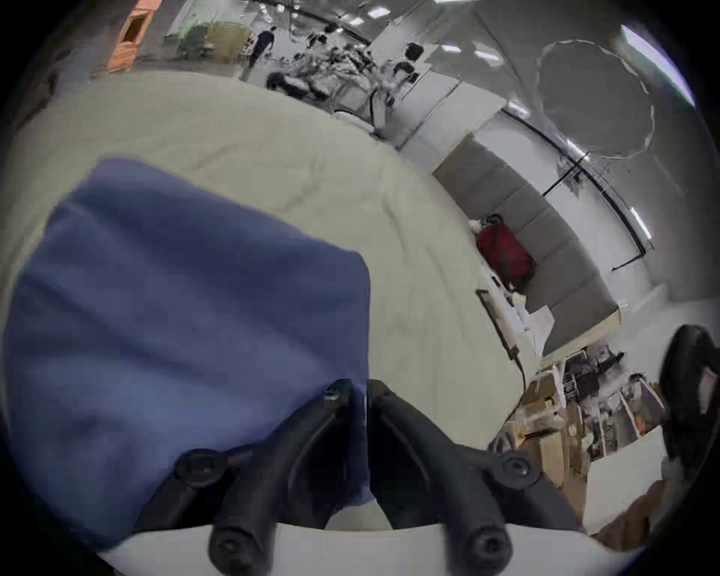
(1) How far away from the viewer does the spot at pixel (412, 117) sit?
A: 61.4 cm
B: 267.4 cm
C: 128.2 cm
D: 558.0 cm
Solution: B
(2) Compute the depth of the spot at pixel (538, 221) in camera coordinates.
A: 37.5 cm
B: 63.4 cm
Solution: B
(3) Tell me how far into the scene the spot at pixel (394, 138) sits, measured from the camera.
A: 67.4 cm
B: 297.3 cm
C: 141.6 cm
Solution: B
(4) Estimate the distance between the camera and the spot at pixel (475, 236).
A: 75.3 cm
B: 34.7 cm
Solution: A
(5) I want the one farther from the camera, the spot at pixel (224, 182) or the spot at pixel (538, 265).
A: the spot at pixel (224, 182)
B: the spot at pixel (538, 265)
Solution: B
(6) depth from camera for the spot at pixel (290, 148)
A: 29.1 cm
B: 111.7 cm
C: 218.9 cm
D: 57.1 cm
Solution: A
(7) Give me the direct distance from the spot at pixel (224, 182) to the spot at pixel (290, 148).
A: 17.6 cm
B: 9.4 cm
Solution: A
